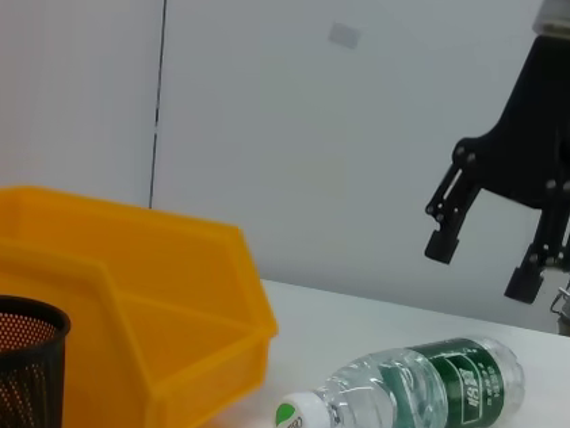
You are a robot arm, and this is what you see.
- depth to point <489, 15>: 810 mm.
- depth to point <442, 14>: 818 mm.
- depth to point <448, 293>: 856 mm.
